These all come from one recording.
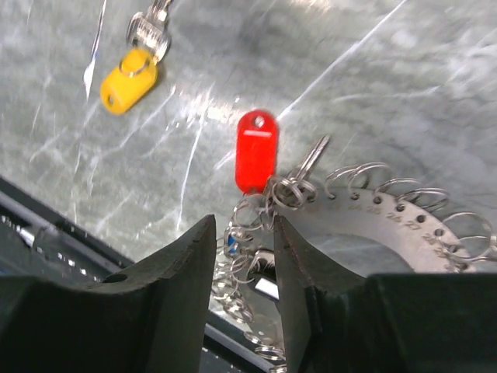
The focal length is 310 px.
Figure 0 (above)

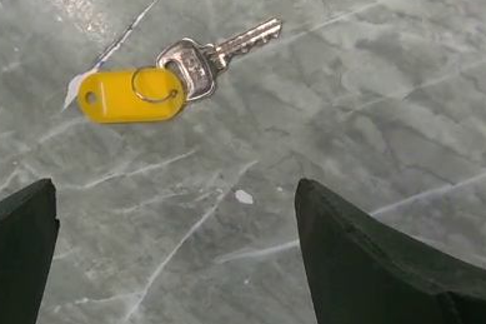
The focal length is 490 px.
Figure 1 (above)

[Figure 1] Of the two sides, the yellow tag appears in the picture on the left.
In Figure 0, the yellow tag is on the left.
